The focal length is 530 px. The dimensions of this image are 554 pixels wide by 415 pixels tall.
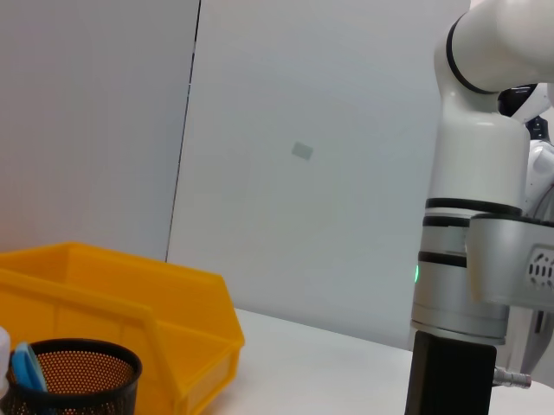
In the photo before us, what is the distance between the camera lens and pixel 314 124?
0.795 meters

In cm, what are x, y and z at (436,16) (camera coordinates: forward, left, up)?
(74.3, -23.1, 27.1)

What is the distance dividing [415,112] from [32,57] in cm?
50.1

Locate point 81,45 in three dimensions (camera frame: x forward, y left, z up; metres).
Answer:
(0.581, 0.207, 0.180)

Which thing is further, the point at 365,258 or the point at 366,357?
the point at 365,258

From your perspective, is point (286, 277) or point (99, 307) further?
point (286, 277)

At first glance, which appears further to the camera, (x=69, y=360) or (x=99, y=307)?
(x=99, y=307)

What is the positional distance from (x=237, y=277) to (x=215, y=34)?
38.3cm

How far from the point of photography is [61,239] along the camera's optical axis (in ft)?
1.995

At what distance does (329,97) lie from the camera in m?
0.786

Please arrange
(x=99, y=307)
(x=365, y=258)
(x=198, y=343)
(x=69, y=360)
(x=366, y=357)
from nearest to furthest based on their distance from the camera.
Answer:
1. (x=69, y=360)
2. (x=99, y=307)
3. (x=198, y=343)
4. (x=366, y=357)
5. (x=365, y=258)

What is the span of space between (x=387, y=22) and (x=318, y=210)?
0.289 metres

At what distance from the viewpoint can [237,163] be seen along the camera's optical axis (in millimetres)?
828

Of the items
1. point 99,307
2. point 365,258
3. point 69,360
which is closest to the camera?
point 69,360

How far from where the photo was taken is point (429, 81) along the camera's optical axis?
75.2cm

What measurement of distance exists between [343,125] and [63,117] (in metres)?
0.393

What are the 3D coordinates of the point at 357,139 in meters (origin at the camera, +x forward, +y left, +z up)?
(0.782, -0.127, 0.105)

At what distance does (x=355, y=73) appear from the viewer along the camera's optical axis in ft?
2.541

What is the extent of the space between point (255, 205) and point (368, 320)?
0.246 metres

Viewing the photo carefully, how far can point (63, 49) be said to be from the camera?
556 millimetres

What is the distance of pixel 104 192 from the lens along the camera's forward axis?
67.1cm

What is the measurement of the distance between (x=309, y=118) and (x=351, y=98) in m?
0.068

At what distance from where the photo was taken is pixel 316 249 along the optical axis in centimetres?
80.8
